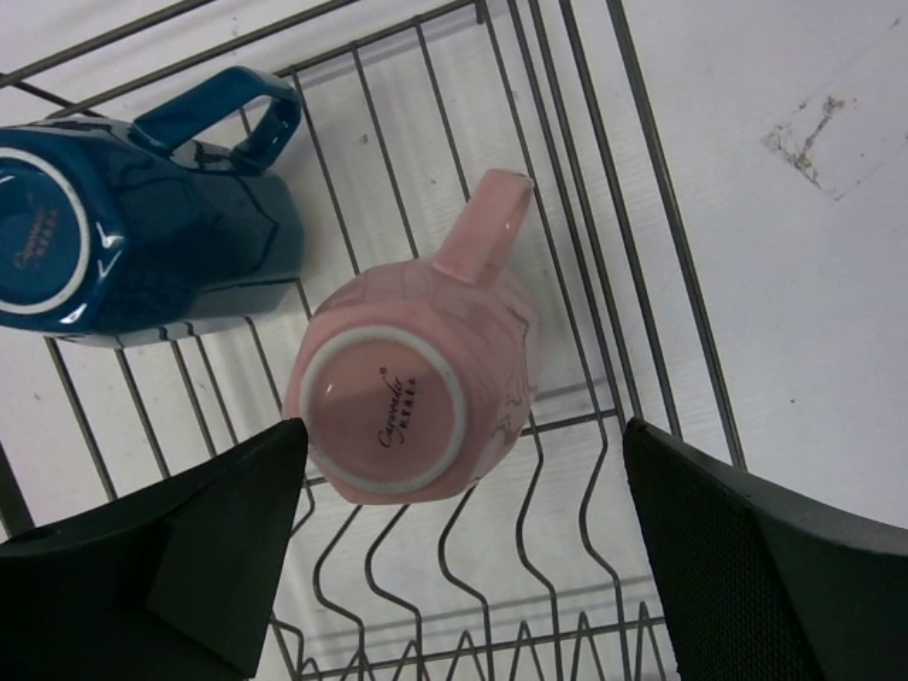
### Tell me the sideways distance I'd have to cover to line up with the dish rack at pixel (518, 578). Measure in cm. Roughly is fine. Say it as you would aloud.
Three centimetres right

### Side offset from my fingertips to the blue mug (cm)? Roughly is fine. Say it as you would aloud.
Nine centimetres left

### Is the blue mug beyond where the jaws end up after a 3 centimetres advance along their pointing direction?
Yes

